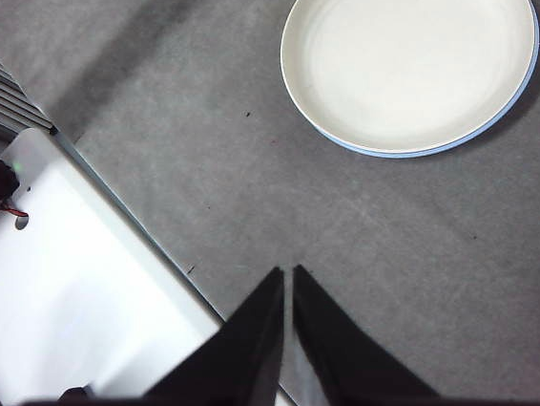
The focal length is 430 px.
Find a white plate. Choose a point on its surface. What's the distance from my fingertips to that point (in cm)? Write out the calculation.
Where the fingertips would meet: pixel (289, 280), depth ≈ 12.3 cm
White plate: pixel (408, 45), depth ≈ 38.0 cm
Forward = object depth − fingertip depth = 38.0 − 12.3 = 25.7 cm
Right of the fingertips ≈ 10.7 cm
Down from the fingertips ≈ -14.6 cm
Distance = √(forward² + right² + down²) = √(25.7² + 10.7² + (-14.6)²) = 31.4 cm
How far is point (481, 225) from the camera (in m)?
0.318
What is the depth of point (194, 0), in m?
0.496
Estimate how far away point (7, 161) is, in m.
0.519
